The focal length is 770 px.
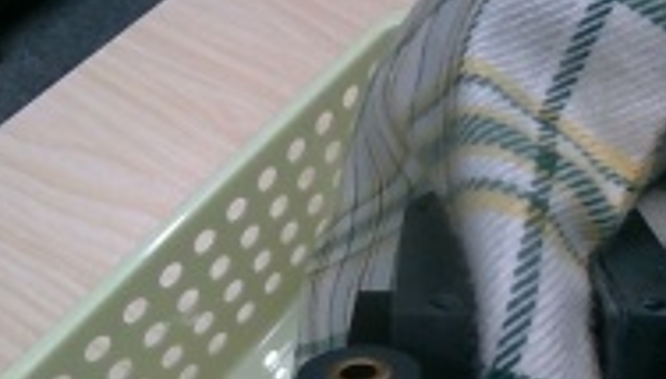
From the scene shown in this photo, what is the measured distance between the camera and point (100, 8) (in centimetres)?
146.3

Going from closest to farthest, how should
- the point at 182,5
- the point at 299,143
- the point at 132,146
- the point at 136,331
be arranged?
1. the point at 136,331
2. the point at 299,143
3. the point at 132,146
4. the point at 182,5

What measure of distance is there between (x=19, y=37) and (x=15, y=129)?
44.40 inches

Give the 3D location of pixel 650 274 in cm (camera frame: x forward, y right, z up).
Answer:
(7.8, 3.4, -0.9)

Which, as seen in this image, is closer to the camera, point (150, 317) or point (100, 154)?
point (150, 317)

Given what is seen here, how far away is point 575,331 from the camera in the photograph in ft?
0.241

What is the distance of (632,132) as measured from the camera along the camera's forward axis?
7.7 cm

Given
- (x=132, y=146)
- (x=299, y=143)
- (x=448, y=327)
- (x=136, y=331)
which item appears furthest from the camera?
(x=132, y=146)

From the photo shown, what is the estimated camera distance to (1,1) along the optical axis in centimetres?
140.6

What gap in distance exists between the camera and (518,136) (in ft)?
0.260

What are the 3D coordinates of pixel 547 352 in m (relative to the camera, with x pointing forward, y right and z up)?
(0.071, 0.020, -0.016)

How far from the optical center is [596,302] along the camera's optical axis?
7.8 cm

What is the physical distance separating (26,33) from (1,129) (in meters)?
1.130

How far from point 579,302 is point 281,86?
32.7 cm

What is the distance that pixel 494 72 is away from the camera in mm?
82

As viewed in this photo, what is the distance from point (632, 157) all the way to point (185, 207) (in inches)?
7.38

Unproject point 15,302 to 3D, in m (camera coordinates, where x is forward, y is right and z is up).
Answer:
(0.337, -0.129, -0.047)

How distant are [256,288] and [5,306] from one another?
0.386ft

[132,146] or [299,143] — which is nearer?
[299,143]

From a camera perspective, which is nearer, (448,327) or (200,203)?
(448,327)

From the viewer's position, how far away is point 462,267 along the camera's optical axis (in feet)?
0.271

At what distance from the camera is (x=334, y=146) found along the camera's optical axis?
289 millimetres

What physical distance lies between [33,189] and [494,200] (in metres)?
0.332
